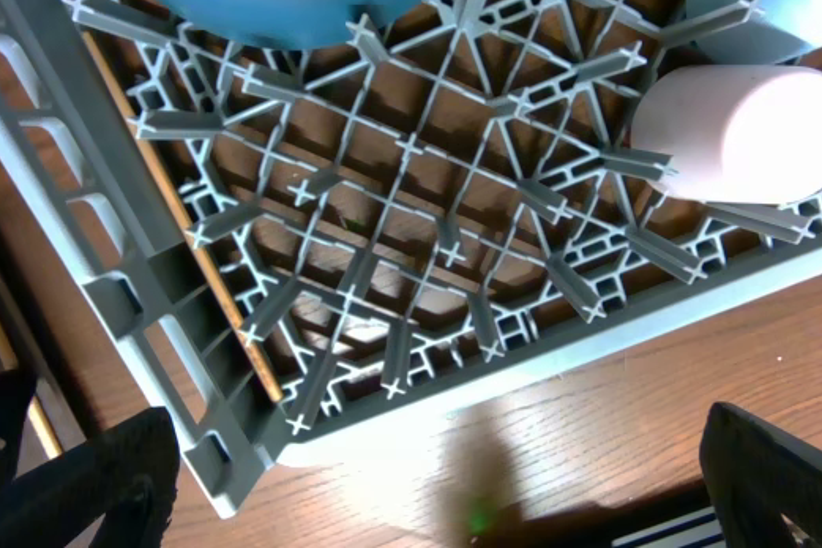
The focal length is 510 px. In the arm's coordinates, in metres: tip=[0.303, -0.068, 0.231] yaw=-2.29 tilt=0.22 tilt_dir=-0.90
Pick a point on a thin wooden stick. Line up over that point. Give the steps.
Thin wooden stick: at (150, 155)
Where the gripper would land: (428, 236)
Gap right in the image ~ -0.160 m
Gap up in the image ~ 0.052 m
Image right, in the arm's axes = (cos(yaw), sin(yaw)) = (cos(-2.29), sin(-2.29)) = (-0.659, -0.752)
Image up, in the arm's axes = (-sin(yaw), cos(yaw)) = (0.752, -0.659)
Move = gap right * image right + gap up * image up = -0.160 * (-0.659, -0.752) + 0.052 * (0.752, -0.659) = (0.145, 0.086) m
Target = tip + move = (0.303, -0.068) + (0.145, 0.086) = (0.448, 0.018) m
Distance to move = sqrt(0.145**2 + 0.086**2) = 0.169 m
Already lined up (within 0.02 m)? 0.169 >= 0.02, so no
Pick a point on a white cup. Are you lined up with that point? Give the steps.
White cup: at (753, 123)
Where the gripper would land: (428, 236)
Gap right in the image ~ 0.136 m
Gap up in the image ~ 0.067 m
Image right, in the arm's axes = (cos(yaw), sin(yaw)) = (cos(-2.29), sin(-2.29)) = (-0.659, -0.752)
Image up, in the arm's axes = (-sin(yaw), cos(yaw)) = (0.752, -0.659)
Move = gap right * image right + gap up * image up = 0.136 * (-0.659, -0.752) + 0.067 * (0.752, -0.659) = (-0.039, -0.146) m
Target = tip + move = (0.303, -0.068) + (-0.039, -0.146) = (0.264, -0.214) m
Distance to move = sqrt((-0.039)**2 + (-0.146)**2) = 0.151 m
Lined up (within 0.02 m)? 0.151 >= 0.02, so no
